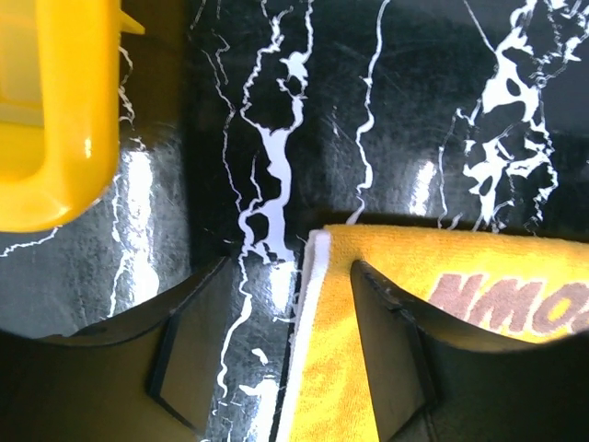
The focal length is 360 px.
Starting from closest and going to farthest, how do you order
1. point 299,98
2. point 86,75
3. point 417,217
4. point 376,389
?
point 86,75 → point 376,389 → point 299,98 → point 417,217

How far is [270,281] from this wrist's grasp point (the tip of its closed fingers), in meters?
0.02

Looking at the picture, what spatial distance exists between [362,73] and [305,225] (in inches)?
2.57

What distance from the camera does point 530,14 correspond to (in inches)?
5.57

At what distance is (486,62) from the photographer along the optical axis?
0.14 meters

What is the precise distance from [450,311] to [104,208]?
0.534 feet

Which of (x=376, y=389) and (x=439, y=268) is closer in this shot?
(x=376, y=389)

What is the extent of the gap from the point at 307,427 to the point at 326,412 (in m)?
0.01

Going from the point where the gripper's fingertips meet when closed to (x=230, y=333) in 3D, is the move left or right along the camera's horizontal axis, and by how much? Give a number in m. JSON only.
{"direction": "left", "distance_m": 0.029}

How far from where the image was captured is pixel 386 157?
152mm

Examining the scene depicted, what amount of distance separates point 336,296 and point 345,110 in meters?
0.08

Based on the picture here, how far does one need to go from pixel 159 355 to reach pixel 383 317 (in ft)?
0.19

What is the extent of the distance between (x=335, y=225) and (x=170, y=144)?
0.07 metres

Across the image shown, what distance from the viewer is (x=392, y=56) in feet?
0.45

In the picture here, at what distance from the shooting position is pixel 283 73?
0.439ft

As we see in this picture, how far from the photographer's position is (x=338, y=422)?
189mm

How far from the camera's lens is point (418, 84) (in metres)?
0.14

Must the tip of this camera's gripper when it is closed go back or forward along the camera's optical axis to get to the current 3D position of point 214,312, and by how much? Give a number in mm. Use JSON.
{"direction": "back", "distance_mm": 29}

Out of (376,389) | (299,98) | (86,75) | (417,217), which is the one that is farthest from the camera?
(417,217)

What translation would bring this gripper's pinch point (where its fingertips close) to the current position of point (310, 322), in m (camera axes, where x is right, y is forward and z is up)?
(0.009, 0.016, -0.026)

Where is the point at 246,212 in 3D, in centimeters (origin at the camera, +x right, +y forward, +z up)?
(-2.1, 15.0, 0.5)

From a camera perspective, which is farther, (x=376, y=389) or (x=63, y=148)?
(x=376, y=389)

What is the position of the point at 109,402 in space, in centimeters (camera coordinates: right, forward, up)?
(-3.1, 5.8, -2.9)

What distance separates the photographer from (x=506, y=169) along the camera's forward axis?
164 millimetres

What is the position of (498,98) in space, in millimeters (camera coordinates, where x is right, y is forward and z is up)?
(86, 151, 53)

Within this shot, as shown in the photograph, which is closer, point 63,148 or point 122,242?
point 63,148

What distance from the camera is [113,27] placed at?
73mm
